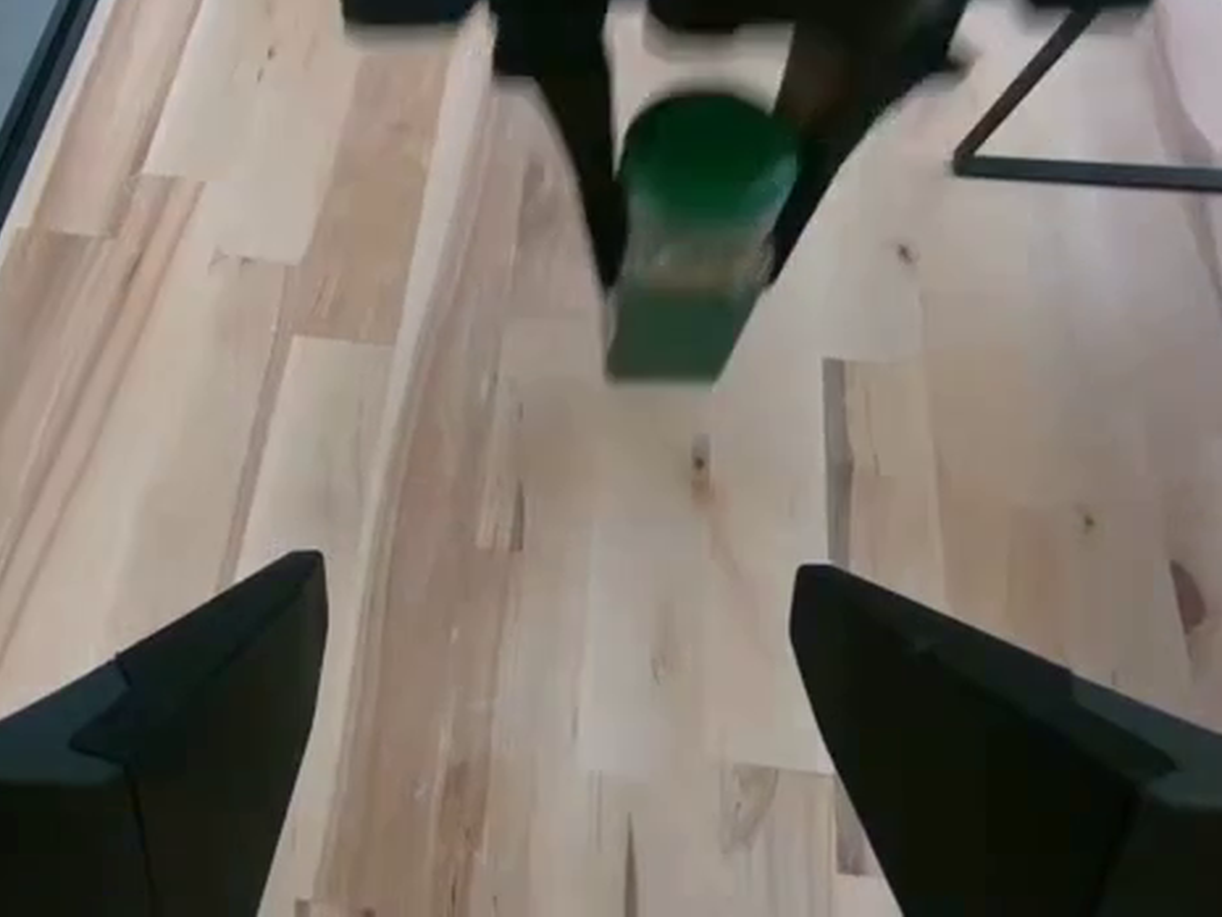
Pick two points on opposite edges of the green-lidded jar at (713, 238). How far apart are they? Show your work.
Physical size ≈ 3.8 cm
Opposite edges: (628, 231), (769, 244)
Size in pixels = √((769 − 628)² + (244 − 231)²) = 142 px
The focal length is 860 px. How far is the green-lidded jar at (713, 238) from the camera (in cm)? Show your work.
Distance from the camera = focal length × physical size / size in pixels = 860 × 3.8 / 142 = 23.0 cm
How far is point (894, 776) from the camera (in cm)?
8.5
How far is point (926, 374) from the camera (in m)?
0.35
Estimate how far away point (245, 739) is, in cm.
7.8
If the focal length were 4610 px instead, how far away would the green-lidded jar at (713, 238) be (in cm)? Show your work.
Distance from the camera = focal length × physical size / size in pixels = 4610 × 3.8 / 142 = 123.4 cm
